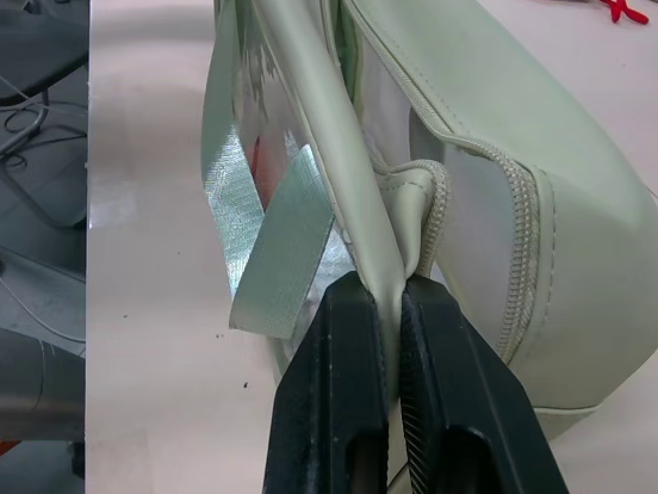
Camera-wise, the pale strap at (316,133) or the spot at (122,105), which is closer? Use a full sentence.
Comparing the pale strap at (316,133) with the spot at (122,105), the nearer to the camera is the pale strap at (316,133).

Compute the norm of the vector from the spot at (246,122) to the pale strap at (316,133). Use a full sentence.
The segment joining the spot at (246,122) and the pale strap at (316,133) has a length of 114 mm.

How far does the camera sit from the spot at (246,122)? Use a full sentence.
In this image, the depth of the spot at (246,122) is roughly 199 mm.

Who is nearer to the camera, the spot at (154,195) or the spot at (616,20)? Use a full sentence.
Weighing the spot at (154,195) against the spot at (616,20) for camera distance, the nearer is the spot at (154,195).

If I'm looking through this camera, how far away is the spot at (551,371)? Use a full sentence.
From the lens, the spot at (551,371) is about 111 mm away.

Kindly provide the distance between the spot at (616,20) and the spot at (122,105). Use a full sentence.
The distance from the spot at (616,20) to the spot at (122,105) is 567 mm.

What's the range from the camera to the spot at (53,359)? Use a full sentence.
Seen from the camera, the spot at (53,359) lies at a depth of 445 mm.

